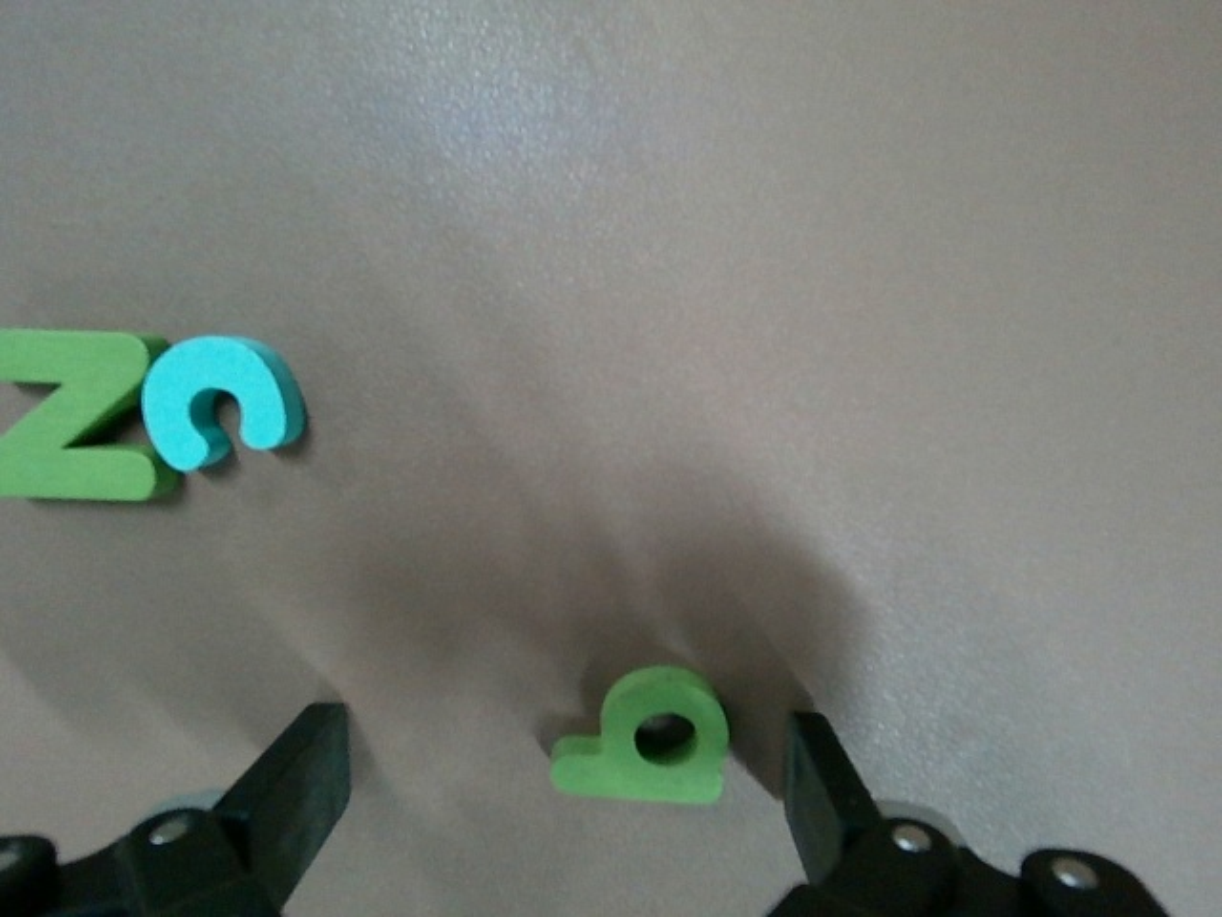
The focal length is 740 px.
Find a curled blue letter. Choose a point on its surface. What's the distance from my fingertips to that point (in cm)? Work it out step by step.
Where the fingertips would meet: pixel (570, 746), depth: about 16.4 cm
Curled blue letter: pixel (201, 367), depth: about 12.6 cm
Forward = object depth - fingertip depth = 12.6 - 16.4 = -3.8 cm
Right of the fingertips: about -6.1 cm
Down from the fingertips: about -7.9 cm
Straight-line distance = sqrt(forward^2 + right^2 + down^2) = sqrt((-3.8)^2 + (-6.1)^2 + (-7.9)^2) = 10.7 cm
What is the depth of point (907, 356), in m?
0.136
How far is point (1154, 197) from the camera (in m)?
0.132
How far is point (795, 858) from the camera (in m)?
0.148
